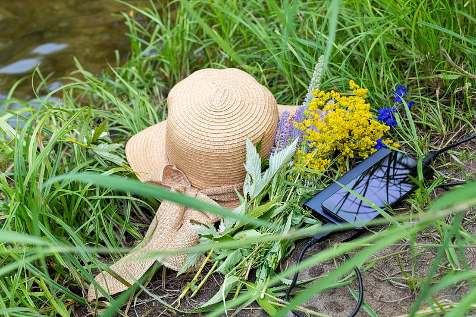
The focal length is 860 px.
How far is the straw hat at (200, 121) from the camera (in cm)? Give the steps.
Edge pixels: (235, 69), (142, 180)
Real size across the view ≈ 22.0 cm
Size in pixels = √((235 − 142)² + (180 − 69)²) = 145 px
Distance from the camera = focal length × real size / size in pixels = 860 × 22.0 / 145 = 130.5 cm
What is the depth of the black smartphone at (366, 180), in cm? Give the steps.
Edge pixels: (326, 220), (412, 159)
Real size across the view ≈ 15.4 cm
Size in pixels = √((412 − 326)² + (220 − 159)²) = 105 px
Distance from the camera = focal length × real size / size in pixels = 860 × 15.4 / 105 = 126.1 cm
